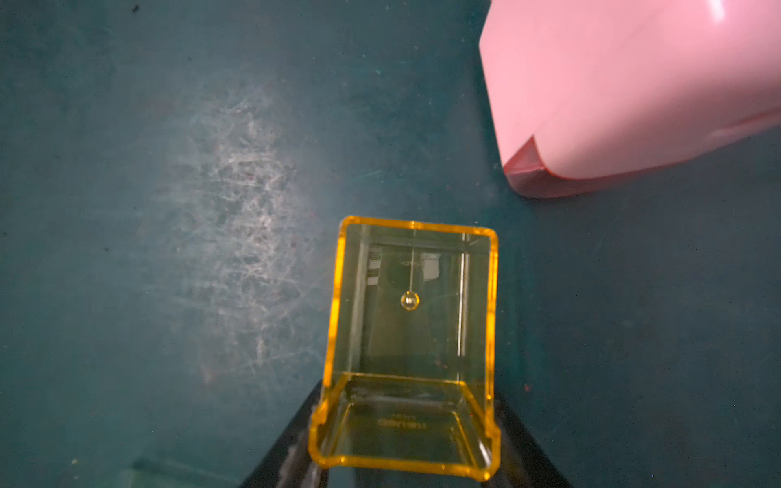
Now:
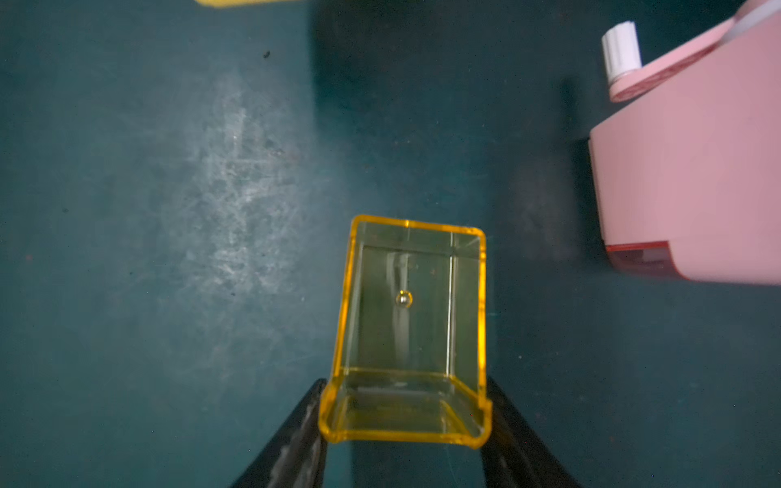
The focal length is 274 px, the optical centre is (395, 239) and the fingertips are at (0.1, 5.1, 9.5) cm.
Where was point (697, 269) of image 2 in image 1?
[558, 157]
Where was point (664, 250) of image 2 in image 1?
[534, 149]
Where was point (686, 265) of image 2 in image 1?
[550, 157]
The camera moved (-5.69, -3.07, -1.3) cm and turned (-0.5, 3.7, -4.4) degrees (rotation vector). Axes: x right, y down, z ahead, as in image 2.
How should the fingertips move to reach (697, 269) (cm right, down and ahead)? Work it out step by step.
In image 1: (558, 157)
Lens distortion: small
With the camera's turn undone = (558, 157) rotated by (0.5, -3.7, 4.4) degrees = (541, 169)
Parallax in x = 541 - 697 = -156 px
Pixels from centre = 541 - 395 = 146 px
Depth = (focal length * move right - pixels from centre * move ahead) / parallax = (274 * (-5.69) - 146 * (-1.3)) / (-156) = (-1559.06 - (-189.8)) / (-156) = -1369.26 / (-156) = 8.8 cm
Right of the camera = (x - centre x) * depth / focal length = (697 - 395) * 8.8 / 274 = 9.7 cm
Down from the camera = (y - centre y) * depth / focal length = (269 - 239) * 8.8 / 274 = 1.0 cm
Offset = (right, down, depth) - fingertips = (9.7, 1.0, 8.8) - (0.1, 5.1, 9.5) = (9.6, -4.1, -0.7) cm
Would closing now pinch that exact spot? no
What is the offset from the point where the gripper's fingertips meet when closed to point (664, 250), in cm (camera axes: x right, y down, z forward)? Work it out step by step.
In image 1: (534, 149)
Lens distortion: small
With the camera's turn undone = (534, 149) rotated by (0.5, -3.7, 4.4) degrees = (519, 159)
Parallax in x = 519 - 664 = -145 px
Pixels from centre = 519 - 395 = 124 px
Depth = (focal length * move right - pixels from centre * move ahead) / parallax = (274 * (-5.69) - 124 * (-1.3)) / (-145) = (-1559.06 - (-161.2)) / (-145) = -1397.86 / (-145) = 9.6 cm
Right of the camera = (x - centre x) * depth / focal length = (664 - 395) * 9.6 / 274 = 9.4 cm
Down from the camera = (y - centre y) * depth / focal length = (250 - 239) * 9.6 / 274 = 0.4 cm
Offset = (right, down, depth) - fingertips = (9.4, 0.4, 9.6) - (0.1, 5.1, 9.5) = (9.3, -4.7, 0.1) cm
Would closing now pinch that exact spot? no
